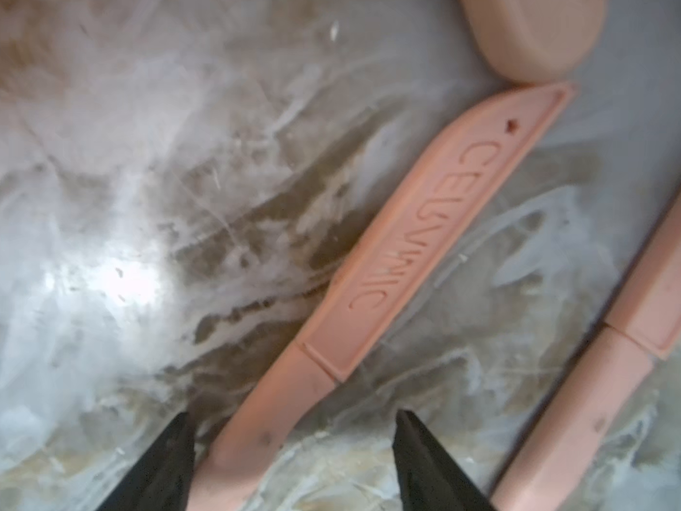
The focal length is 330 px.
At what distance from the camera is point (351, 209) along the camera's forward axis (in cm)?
8.3

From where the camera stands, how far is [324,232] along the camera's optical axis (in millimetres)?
84

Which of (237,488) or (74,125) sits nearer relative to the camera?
(74,125)

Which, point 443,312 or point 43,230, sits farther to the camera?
point 443,312

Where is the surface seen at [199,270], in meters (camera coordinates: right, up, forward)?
(-0.037, -0.004, 0.080)

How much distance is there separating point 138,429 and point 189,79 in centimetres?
9.2

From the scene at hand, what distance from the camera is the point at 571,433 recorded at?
111 millimetres

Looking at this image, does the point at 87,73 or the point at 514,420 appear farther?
the point at 514,420

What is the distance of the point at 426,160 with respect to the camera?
0.260ft

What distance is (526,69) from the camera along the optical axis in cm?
7.3

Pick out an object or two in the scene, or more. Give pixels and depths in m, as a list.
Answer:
- pink knife [406, 237]: 0.082 m

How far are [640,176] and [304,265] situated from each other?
92 millimetres

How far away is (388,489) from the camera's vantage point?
0.385 ft

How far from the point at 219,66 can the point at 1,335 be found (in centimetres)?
8.5

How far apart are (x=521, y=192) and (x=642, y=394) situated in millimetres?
85

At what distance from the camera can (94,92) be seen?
6.3 cm

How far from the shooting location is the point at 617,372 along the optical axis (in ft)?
0.35

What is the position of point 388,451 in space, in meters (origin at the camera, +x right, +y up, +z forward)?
(0.015, -0.059, 0.112)
